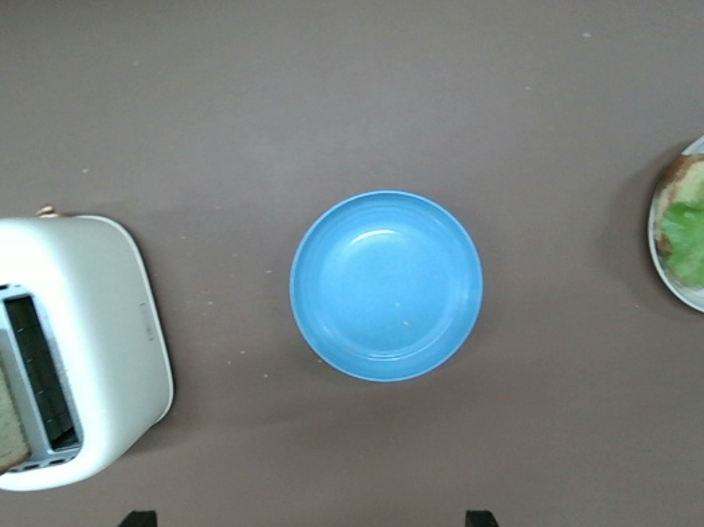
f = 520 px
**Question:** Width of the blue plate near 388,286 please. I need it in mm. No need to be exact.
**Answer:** My estimate is 201 mm.

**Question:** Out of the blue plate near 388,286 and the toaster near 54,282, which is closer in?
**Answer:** The toaster, by the look of it.

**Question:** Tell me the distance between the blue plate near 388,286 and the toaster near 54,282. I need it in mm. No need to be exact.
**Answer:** roughly 313 mm

